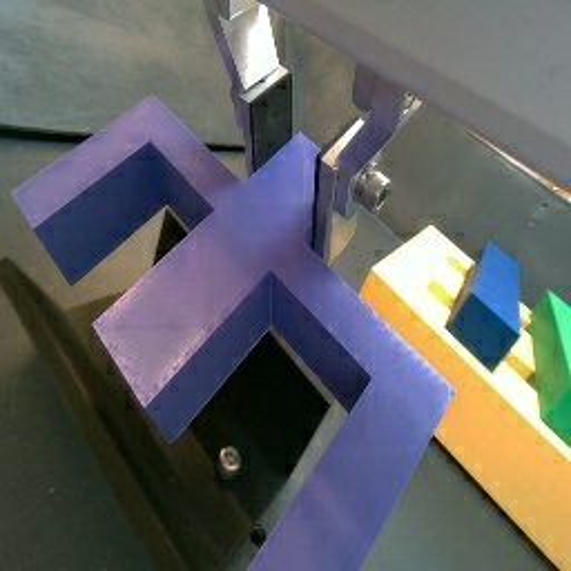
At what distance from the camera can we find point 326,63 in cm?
56.7

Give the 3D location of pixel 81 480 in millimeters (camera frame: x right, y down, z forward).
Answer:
(-78, 58, 136)

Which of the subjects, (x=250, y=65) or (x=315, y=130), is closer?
(x=250, y=65)

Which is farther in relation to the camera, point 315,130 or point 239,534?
point 315,130

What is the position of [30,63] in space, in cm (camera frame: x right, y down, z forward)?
(-18.7, -12.5, 25.9)

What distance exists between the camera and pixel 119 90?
1.037 feet

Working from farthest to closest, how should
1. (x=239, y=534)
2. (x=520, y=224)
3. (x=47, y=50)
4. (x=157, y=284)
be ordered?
(x=520, y=224), (x=47, y=50), (x=239, y=534), (x=157, y=284)

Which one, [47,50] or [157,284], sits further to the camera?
[47,50]

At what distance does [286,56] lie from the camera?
0.56 meters

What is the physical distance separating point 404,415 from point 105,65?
1.094 ft

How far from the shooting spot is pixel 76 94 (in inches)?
11.21

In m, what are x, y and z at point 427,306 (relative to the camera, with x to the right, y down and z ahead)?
(0.111, 0.012, 0.261)

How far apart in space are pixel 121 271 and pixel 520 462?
0.901 feet

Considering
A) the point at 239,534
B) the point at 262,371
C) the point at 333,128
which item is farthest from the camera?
the point at 333,128

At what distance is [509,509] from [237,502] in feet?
0.65

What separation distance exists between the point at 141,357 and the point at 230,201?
5.4 centimetres

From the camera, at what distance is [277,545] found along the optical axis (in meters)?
0.08

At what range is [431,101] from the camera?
0.221ft

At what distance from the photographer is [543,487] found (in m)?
0.22

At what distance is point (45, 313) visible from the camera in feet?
0.45

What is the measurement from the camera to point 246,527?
14.8 centimetres

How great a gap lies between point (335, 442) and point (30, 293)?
4.80 inches

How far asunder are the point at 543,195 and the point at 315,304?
47.9 cm
